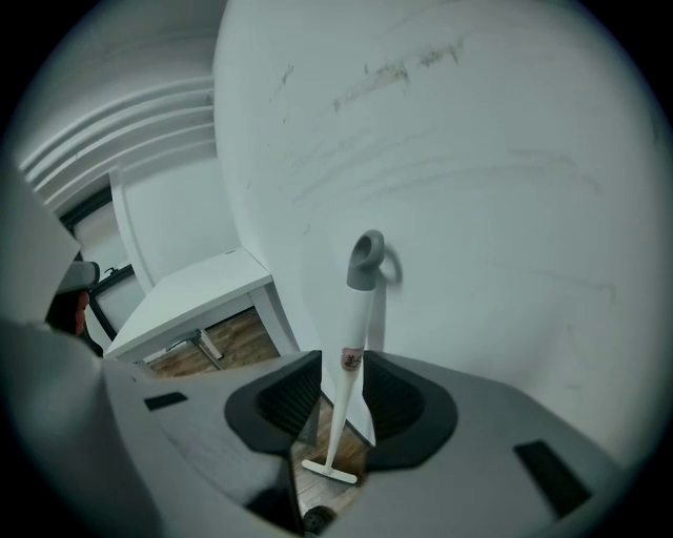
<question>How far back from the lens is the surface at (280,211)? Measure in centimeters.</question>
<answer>22.2</answer>
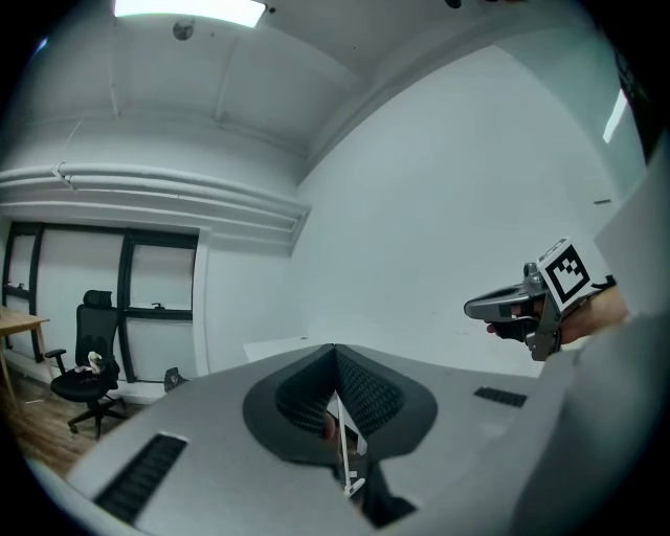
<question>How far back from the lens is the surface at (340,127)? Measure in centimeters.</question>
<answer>152.0</answer>
